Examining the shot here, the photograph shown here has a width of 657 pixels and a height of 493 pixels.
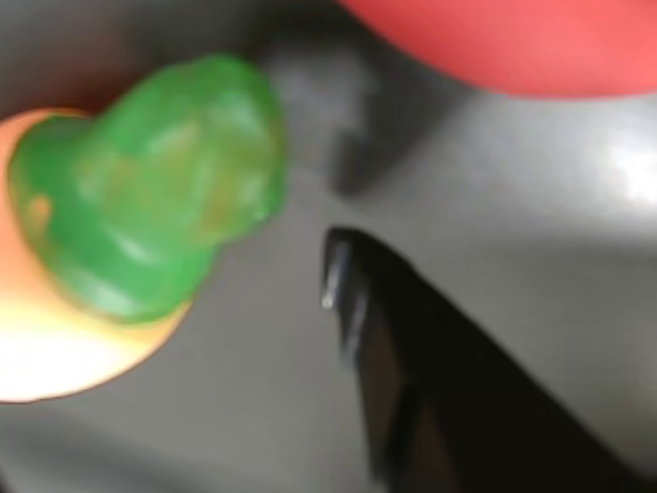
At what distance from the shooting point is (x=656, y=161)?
5.25 inches

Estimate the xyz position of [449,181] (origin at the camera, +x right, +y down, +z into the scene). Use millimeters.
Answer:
(22, -12, 143)

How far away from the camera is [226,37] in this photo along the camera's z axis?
0.128 m

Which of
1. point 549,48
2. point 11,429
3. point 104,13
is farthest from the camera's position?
point 11,429

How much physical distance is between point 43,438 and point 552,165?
0.524 feet

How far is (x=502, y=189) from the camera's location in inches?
5.60

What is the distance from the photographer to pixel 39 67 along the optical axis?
0.439 ft

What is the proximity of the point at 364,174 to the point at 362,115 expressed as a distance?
0.013m

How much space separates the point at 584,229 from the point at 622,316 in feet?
0.085

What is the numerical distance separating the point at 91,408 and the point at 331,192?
0.321ft

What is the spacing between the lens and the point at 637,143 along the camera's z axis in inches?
5.17

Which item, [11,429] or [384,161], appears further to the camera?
[11,429]

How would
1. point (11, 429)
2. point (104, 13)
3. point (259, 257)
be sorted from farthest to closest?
point (11, 429) > point (259, 257) > point (104, 13)

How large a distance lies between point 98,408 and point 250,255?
7.3 centimetres

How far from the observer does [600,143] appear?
0.133 meters

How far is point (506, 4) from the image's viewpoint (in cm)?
9.1

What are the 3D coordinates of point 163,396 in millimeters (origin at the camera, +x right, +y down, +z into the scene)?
(-41, 37, 193)

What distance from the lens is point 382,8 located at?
0.309 feet

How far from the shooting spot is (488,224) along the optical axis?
5.82 inches

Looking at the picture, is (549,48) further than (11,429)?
No

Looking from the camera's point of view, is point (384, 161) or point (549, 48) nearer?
point (549, 48)

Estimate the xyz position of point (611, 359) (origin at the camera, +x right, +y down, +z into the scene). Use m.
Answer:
(0.063, 0.025, 0.168)

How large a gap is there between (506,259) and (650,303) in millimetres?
34
